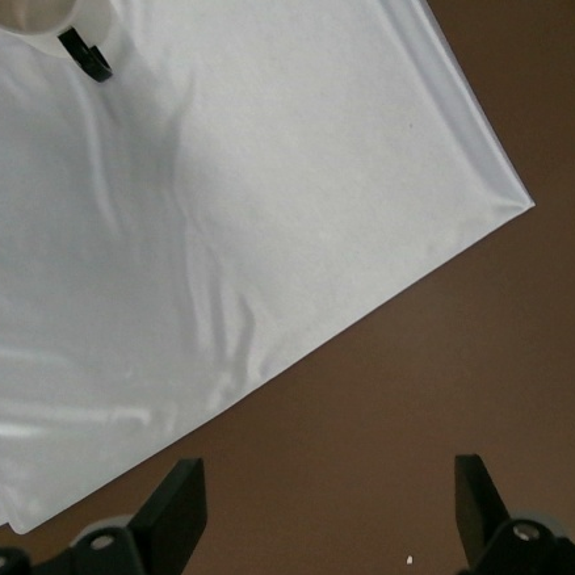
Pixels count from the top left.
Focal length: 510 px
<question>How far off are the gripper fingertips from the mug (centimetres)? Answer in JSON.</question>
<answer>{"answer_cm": 43.1}</answer>
